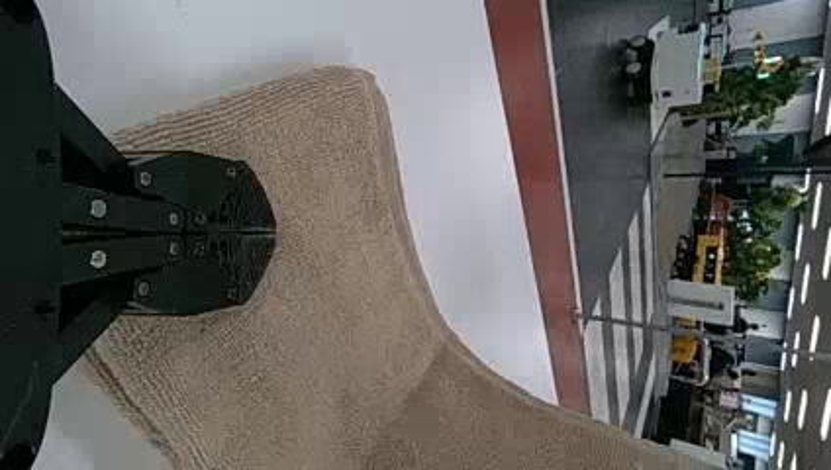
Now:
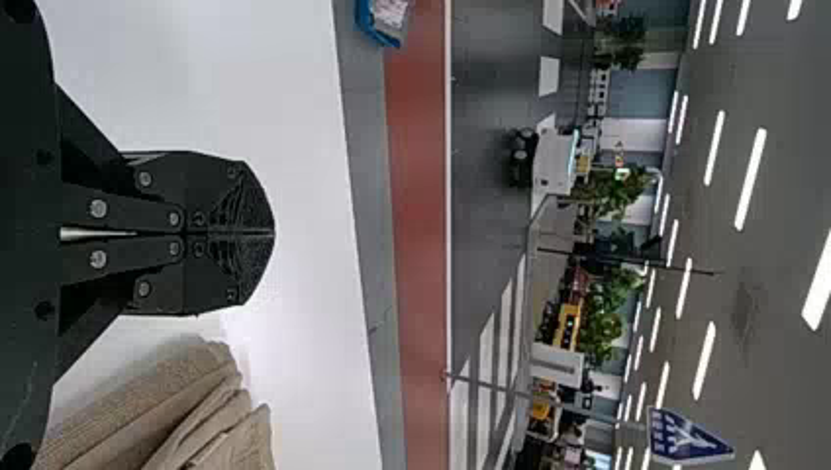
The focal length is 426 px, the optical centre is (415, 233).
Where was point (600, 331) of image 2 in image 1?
[751, 262]
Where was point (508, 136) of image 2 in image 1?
[616, 48]
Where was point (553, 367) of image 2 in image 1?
[697, 304]
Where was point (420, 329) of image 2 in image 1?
[544, 270]
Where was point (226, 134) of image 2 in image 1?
out of view
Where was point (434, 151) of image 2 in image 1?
[535, 75]
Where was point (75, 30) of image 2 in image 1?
out of view
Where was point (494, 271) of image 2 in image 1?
[616, 205]
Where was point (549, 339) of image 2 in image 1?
[688, 275]
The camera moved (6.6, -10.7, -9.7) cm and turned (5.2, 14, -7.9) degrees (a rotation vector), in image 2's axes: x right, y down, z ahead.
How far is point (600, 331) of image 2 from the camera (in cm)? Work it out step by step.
Same point in image 1: (751, 262)
Lens distortion: small
Without the rotation = (751, 262) rotated by (-5.2, -14, 7.9) degrees = (602, 328)
Disparity in y = 328 - 331 = -3 px, too small to triangulate
Depth by eye: about 1011.7 cm
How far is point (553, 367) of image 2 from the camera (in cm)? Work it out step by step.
Same point in image 1: (697, 304)
Lens distortion: small
Without the rotation = (697, 304) rotated by (-5.2, -14, 7.9) degrees = (557, 362)
Disparity in y = 362 - 367 = -5 px, too small to triangulate
Depth by eye: about 755.8 cm
